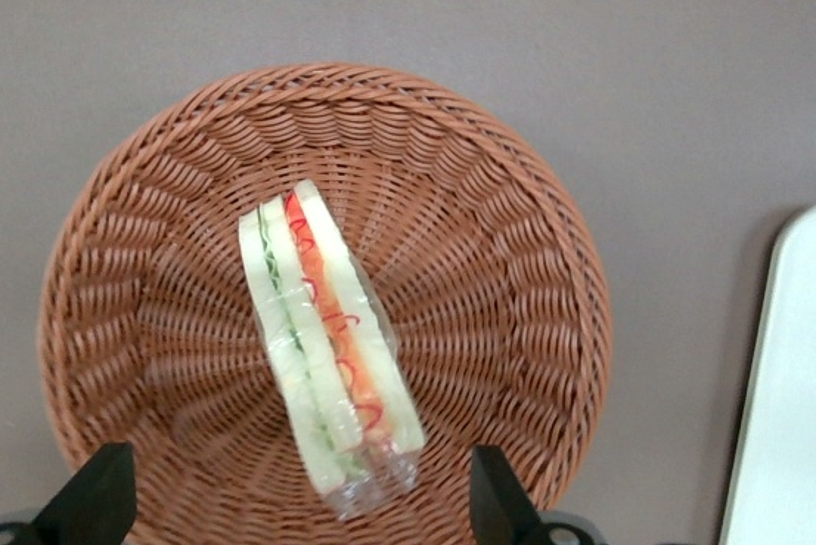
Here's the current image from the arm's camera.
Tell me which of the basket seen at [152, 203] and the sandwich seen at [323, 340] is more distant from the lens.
The basket, it's more distant.

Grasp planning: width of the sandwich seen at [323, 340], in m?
About 0.055 metres.

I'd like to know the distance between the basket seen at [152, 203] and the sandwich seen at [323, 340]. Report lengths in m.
My estimate is 0.124 metres.

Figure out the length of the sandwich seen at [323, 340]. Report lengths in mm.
Looks like 149 millimetres.

